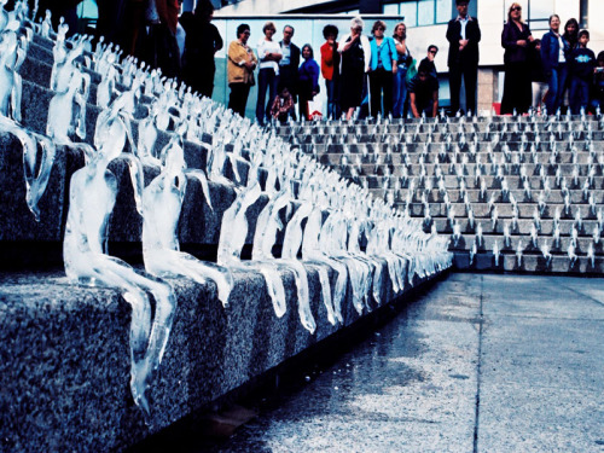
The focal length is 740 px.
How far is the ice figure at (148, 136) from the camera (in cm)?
306.2
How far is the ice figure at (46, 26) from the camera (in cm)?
590.6
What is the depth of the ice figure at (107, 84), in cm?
432.4
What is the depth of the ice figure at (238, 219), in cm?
205.3
